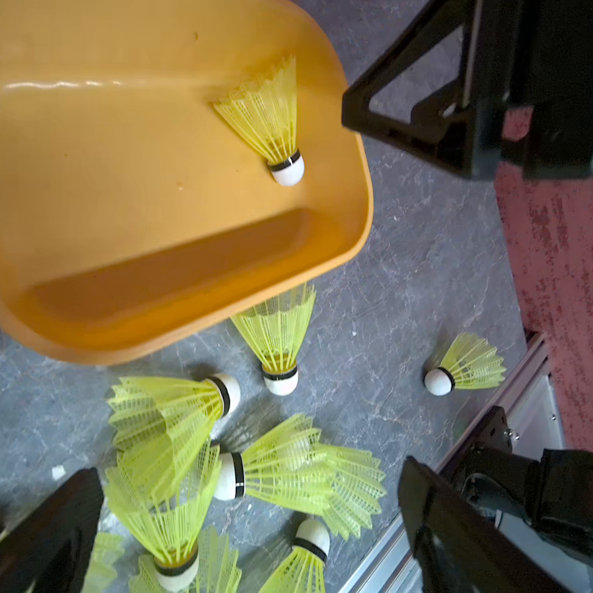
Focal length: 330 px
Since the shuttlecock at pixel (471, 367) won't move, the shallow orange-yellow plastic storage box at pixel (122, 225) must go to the right in the image to meet it.
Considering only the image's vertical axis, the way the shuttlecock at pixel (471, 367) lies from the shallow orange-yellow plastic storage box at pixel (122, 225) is down.
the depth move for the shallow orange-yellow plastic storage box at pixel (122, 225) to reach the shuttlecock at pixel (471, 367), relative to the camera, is farther
